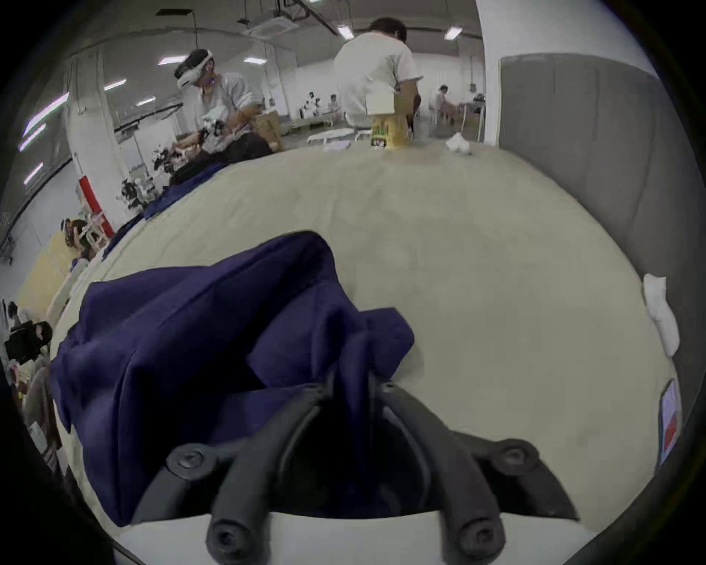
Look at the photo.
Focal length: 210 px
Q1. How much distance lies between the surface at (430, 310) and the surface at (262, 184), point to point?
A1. Approximately 17.1 inches.

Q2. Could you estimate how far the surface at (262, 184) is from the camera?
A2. I'd say 15.9 inches.

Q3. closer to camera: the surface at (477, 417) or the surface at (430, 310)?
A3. The surface at (477, 417) is closest.

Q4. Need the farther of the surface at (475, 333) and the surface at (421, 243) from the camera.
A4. The surface at (421, 243) is more distant.

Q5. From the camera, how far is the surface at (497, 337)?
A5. Looks like 4.8 inches.

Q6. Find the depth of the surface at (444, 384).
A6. That's 4.3 inches.

